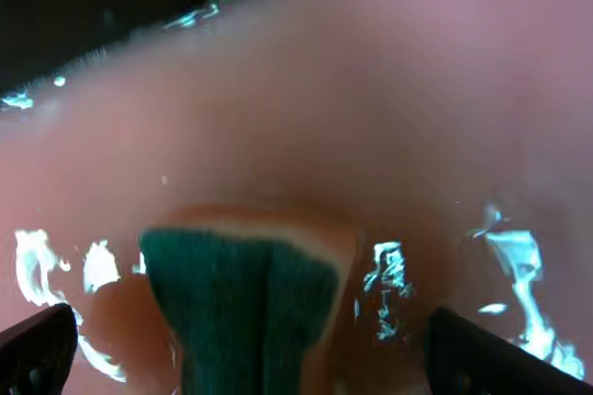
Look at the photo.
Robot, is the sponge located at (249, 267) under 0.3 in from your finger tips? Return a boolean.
false
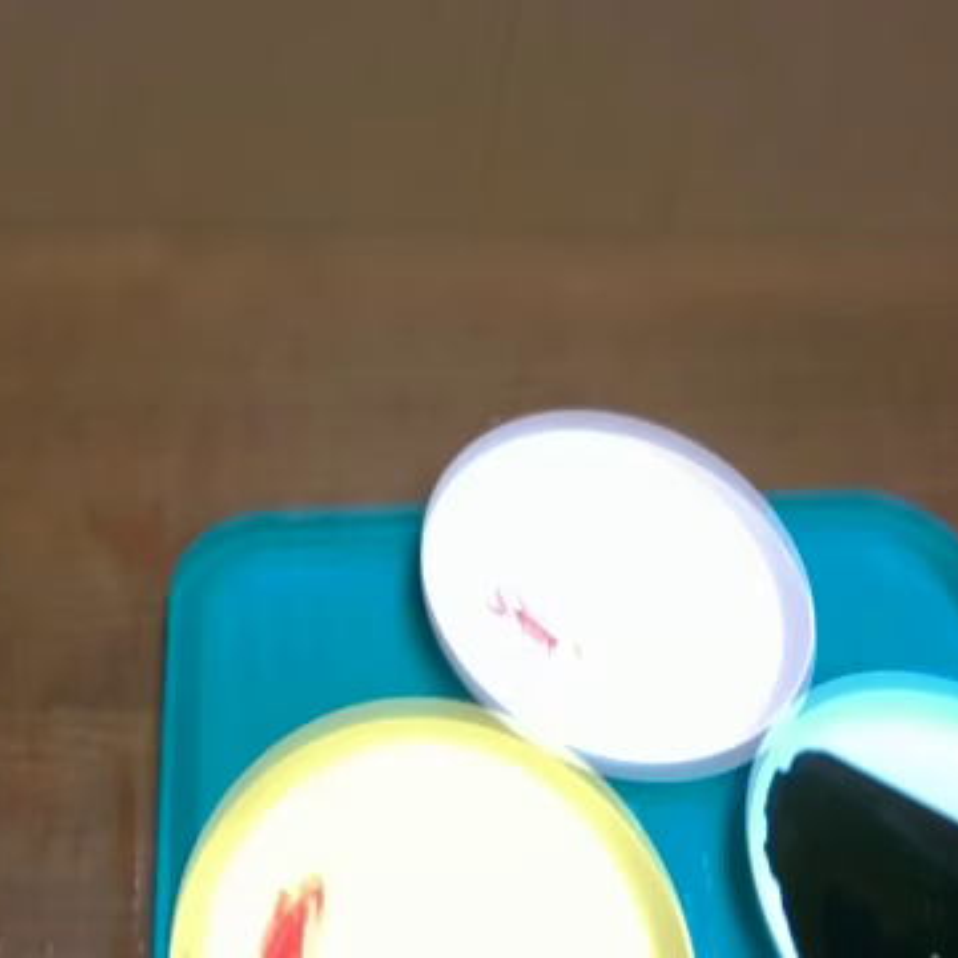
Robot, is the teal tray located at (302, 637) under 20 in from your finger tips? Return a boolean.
true
